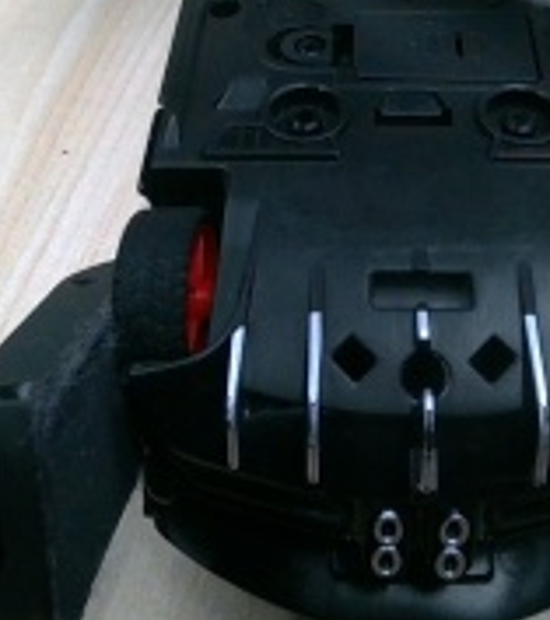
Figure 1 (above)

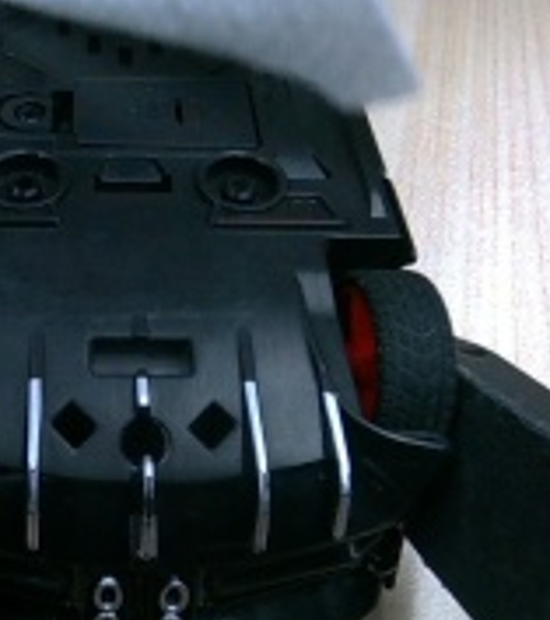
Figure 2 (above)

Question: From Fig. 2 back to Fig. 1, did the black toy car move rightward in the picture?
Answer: Yes

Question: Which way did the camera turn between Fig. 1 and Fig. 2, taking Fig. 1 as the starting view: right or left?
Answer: Right

